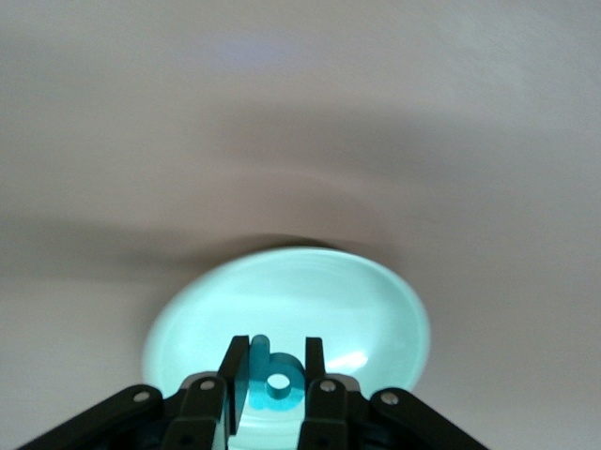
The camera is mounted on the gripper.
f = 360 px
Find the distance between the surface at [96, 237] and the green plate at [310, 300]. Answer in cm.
14.4 cm.
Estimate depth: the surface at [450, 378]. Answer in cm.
32.4 cm.
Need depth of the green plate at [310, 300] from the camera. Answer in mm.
259 mm.
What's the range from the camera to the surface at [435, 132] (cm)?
22.3 cm.
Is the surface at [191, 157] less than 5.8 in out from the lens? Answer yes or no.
No.
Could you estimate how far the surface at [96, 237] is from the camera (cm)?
22.0 cm.
